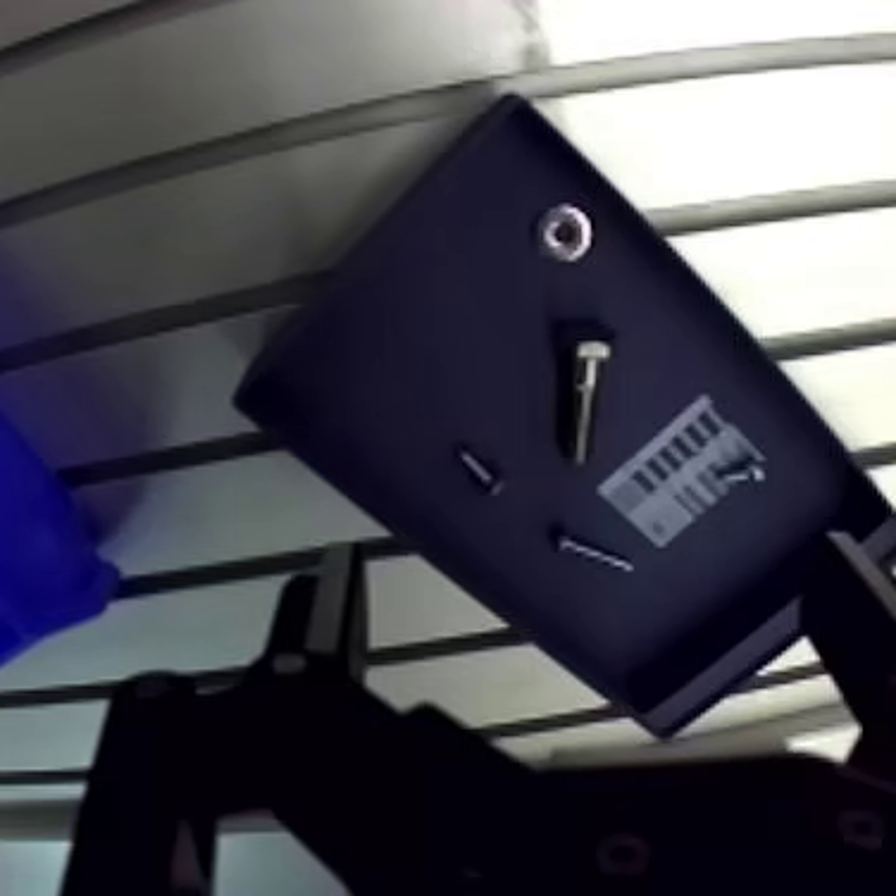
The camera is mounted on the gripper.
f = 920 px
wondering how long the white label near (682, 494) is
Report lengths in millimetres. around 50 mm
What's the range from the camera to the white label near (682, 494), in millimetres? around 314 mm
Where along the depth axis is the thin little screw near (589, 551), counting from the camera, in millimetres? around 320 mm
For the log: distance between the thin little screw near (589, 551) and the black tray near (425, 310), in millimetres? around 104 mm
